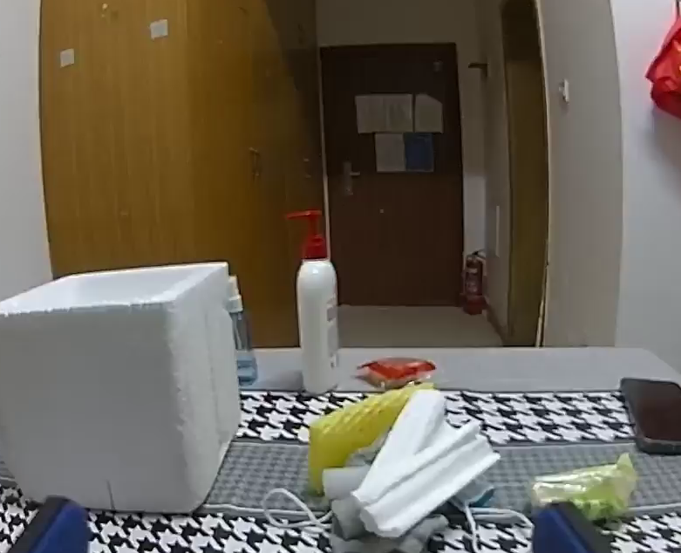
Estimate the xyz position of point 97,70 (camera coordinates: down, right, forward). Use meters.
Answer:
(-0.724, -0.801, 1.584)

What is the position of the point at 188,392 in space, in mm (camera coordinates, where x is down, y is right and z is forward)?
(78, -104, 349)

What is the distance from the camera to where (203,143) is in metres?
1.705

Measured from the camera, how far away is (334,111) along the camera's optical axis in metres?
4.021

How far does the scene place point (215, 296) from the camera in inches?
17.58

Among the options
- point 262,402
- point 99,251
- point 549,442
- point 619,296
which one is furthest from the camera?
point 99,251

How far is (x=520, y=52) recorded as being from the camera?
2.704 metres

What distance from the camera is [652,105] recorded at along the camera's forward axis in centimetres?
128.7

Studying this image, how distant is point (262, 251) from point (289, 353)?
1.721m

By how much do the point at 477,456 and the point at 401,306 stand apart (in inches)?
150.62

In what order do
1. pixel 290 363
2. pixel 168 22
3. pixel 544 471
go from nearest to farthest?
pixel 544 471
pixel 290 363
pixel 168 22

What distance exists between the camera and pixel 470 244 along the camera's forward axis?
13.313 ft

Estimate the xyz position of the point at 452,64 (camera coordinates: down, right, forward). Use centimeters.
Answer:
(-164.8, 86.2, 383.3)

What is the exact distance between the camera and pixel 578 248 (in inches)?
70.40

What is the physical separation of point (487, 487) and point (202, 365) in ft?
0.760

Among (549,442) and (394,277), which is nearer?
(549,442)

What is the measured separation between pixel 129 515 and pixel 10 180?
155.4 cm

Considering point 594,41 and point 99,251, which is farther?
point 99,251

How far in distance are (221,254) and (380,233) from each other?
7.873 ft

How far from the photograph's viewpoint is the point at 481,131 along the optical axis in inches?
153.26

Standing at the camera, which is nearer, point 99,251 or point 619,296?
point 619,296

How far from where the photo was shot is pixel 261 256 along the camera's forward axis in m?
2.381

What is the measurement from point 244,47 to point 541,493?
7.162 ft
